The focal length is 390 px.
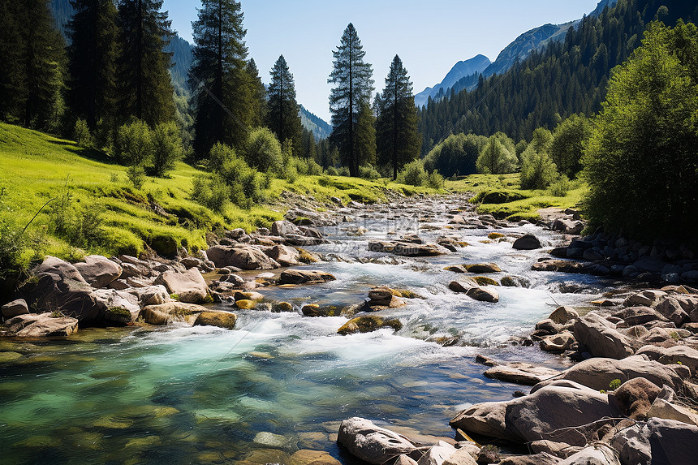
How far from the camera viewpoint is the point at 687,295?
10.0m

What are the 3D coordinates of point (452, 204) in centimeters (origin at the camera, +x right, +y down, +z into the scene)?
(1261, -336, 4716)

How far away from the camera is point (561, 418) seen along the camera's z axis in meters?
4.66

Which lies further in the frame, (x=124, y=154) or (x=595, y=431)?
(x=124, y=154)

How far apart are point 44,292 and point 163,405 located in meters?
5.77

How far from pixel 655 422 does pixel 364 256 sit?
16386 millimetres

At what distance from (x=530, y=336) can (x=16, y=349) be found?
11.1 m

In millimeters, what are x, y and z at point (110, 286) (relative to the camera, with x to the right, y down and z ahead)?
(-6896, 1551, 11203)

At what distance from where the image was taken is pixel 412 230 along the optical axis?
28.1 metres

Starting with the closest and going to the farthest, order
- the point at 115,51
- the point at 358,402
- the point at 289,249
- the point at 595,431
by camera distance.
1. the point at 595,431
2. the point at 358,402
3. the point at 289,249
4. the point at 115,51

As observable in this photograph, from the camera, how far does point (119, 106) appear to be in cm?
3903

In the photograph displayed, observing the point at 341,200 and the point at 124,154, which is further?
the point at 341,200

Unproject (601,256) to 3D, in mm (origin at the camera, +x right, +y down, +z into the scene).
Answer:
(12067, 1166, 18531)

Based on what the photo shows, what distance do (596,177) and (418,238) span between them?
9509mm

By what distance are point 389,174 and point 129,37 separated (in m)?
45.7

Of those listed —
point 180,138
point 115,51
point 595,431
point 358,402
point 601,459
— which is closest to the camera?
point 601,459

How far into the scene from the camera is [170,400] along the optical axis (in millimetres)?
6289

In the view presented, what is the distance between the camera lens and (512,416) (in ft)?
16.2

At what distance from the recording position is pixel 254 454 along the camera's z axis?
4.84 m

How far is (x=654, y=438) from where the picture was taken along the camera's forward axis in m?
3.69

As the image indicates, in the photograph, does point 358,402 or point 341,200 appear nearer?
point 358,402

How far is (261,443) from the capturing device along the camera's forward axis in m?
5.11

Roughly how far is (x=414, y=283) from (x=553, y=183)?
36.1m
